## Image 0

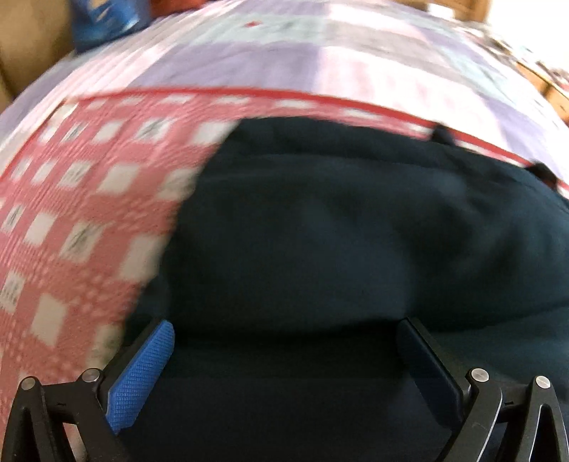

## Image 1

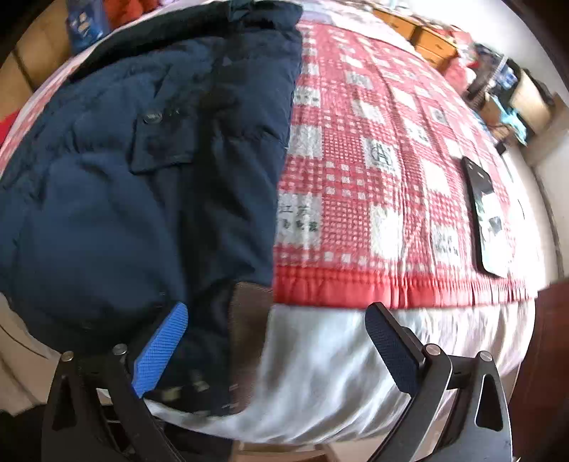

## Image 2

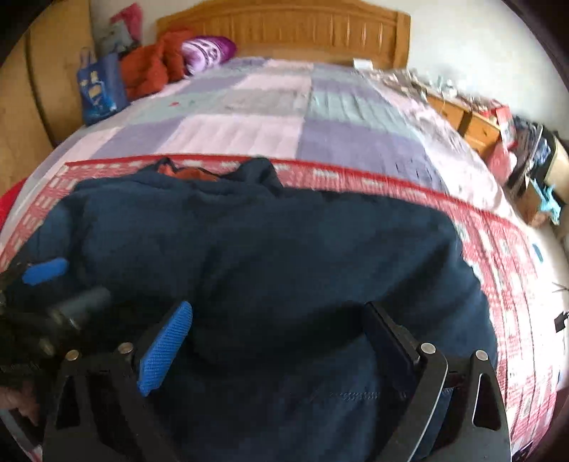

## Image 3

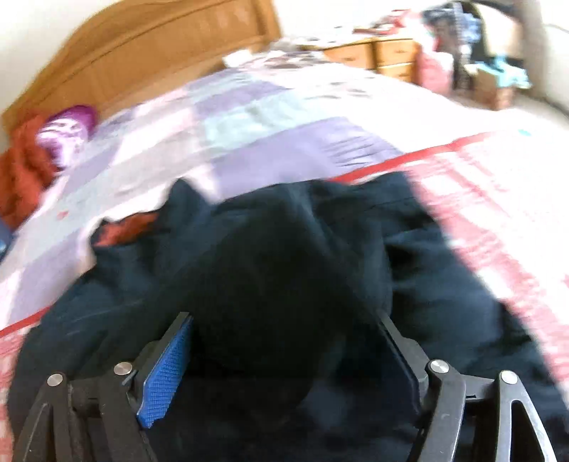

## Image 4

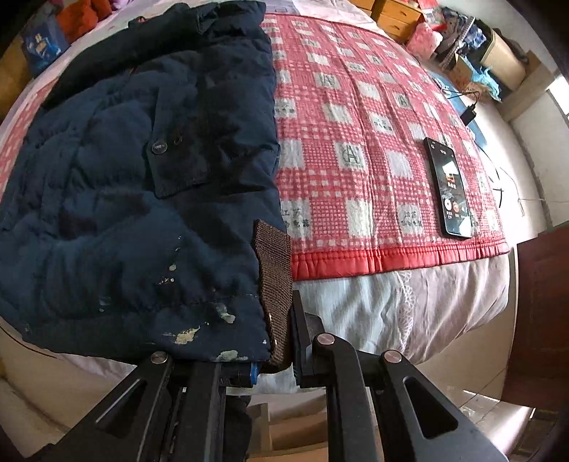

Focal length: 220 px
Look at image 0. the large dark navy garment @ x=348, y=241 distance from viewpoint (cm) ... 13
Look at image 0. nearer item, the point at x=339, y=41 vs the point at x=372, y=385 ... point at x=372, y=385
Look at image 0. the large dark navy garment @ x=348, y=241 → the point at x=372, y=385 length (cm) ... 8
